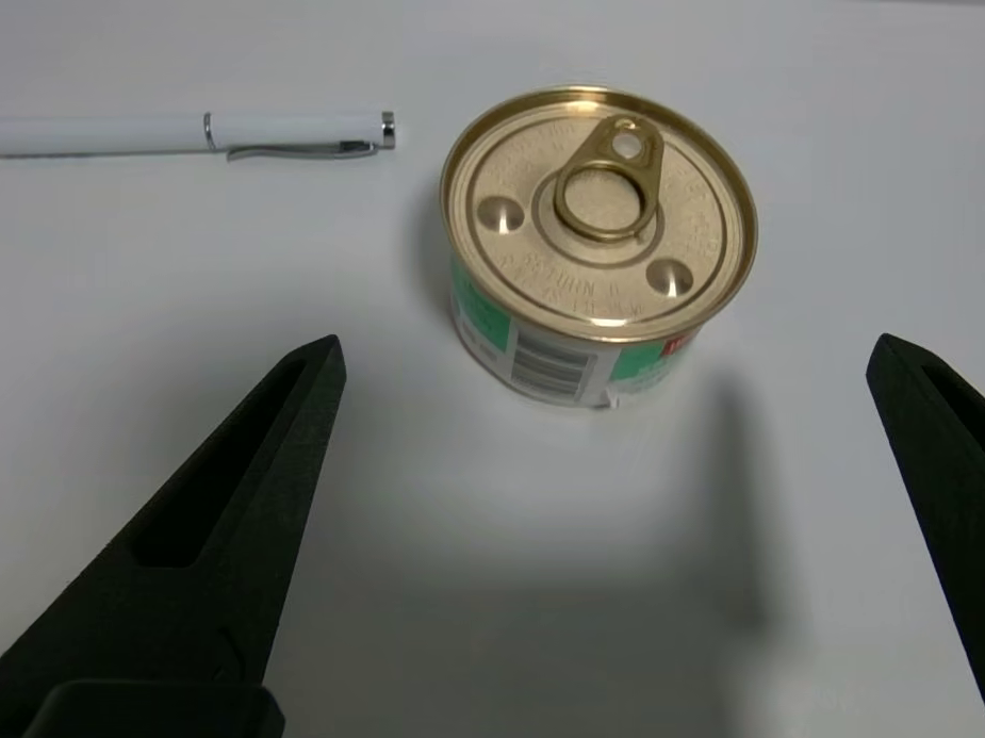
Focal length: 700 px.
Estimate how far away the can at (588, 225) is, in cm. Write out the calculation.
True size ≈ 7.5 cm
Opposite edges: (476, 357), (682, 116)
Apparent size = √((682 - 476)² + (357 - 116)²) = 317 px
Depth = focal length × true size / apparent size = 700 × 7.5 / 317 = 16.6 cm
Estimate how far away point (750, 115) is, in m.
0.230
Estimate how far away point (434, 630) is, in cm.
14.3
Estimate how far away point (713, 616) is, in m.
0.152
